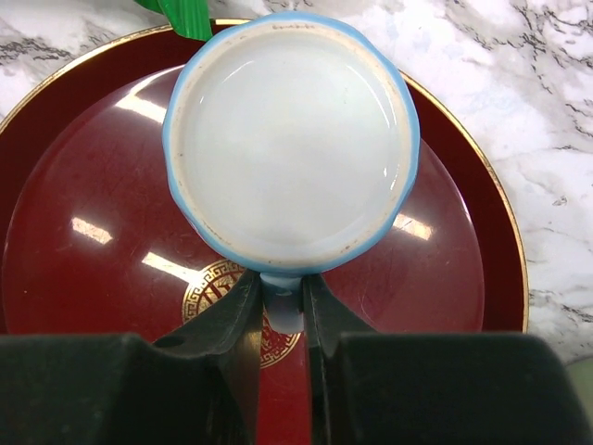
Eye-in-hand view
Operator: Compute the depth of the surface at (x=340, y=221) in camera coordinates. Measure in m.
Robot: 0.110 m.
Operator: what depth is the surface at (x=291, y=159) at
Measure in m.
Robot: 0.109 m.
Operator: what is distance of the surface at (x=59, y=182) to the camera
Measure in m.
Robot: 0.197 m.
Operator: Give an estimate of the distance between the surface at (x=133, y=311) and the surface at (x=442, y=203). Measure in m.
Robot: 0.186 m.
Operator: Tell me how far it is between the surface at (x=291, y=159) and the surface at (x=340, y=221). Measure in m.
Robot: 0.024 m.
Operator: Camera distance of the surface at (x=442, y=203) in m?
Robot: 0.199 m.
